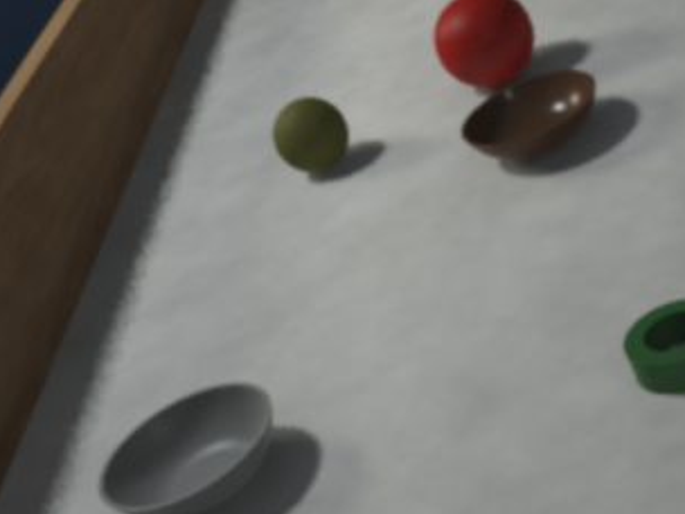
The photo places the bowl @ (x=530, y=116) at a depth of 100.3cm.
The surface at (x=343, y=122) is at a depth of 108.0cm.
In this image, the depth of the surface at (x=463, y=7) is roughly 106.2cm.
Between the surface at (x=463, y=7) and the surface at (x=485, y=61), the distance is 4.4cm.
Weighing the ball @ (x=312, y=134) against the surface at (x=424, y=28) for camera distance, the nearer is the ball @ (x=312, y=134).
From the viewpoint of this photo, the surface at (x=278, y=134) is 107.6cm away.
Looking through the camera, the surface at (x=30, y=325) is about 101.0cm away.
The surface at (x=305, y=154) is at a depth of 106.9cm.
